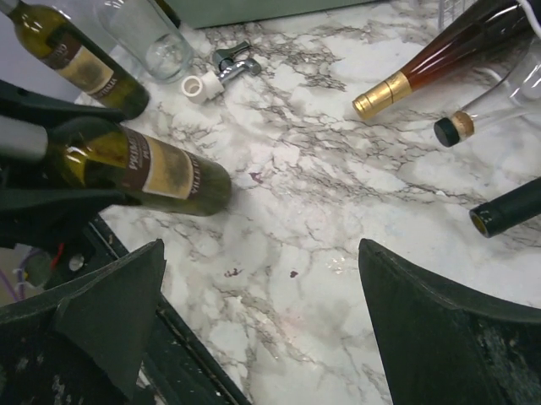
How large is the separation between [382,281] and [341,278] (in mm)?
265

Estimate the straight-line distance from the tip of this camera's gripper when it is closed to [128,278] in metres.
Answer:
0.057

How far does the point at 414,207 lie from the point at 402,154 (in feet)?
0.223

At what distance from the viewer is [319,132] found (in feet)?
1.466

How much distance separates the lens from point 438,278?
9.5 cm

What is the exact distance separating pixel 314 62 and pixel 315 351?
39.7cm

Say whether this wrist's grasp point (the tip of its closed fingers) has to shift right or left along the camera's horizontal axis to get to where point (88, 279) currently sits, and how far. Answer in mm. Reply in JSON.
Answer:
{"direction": "left", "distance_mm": 51}

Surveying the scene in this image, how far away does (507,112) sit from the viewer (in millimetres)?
303

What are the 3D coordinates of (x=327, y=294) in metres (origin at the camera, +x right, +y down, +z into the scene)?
(0.061, 0.101, 0.370)

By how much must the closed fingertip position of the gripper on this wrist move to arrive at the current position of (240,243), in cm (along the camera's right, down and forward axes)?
(-3.7, 3.1, 28.8)

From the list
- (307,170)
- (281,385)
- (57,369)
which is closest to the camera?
(57,369)

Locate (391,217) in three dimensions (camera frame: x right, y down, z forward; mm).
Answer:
(133, 14, 371)

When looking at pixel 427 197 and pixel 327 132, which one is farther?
pixel 327 132

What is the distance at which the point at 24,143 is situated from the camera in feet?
0.769

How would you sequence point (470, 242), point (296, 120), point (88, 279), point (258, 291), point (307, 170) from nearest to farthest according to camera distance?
point (88, 279), point (470, 242), point (258, 291), point (307, 170), point (296, 120)

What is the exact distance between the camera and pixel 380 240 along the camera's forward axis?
1.207 ft

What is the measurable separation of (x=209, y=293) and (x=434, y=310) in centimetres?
38.5

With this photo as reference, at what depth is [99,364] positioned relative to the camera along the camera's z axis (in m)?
0.094

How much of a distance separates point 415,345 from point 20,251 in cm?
73.1

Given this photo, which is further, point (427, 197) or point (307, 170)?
point (307, 170)

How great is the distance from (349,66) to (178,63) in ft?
1.041

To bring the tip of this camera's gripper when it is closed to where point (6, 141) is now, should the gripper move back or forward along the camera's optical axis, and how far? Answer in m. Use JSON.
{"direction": "forward", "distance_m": 0.077}

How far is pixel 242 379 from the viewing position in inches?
14.80

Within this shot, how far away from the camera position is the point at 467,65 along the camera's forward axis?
0.357m

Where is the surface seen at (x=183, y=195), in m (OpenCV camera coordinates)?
(-0.091, -0.010, 0.336)

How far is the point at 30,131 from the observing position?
0.237 m
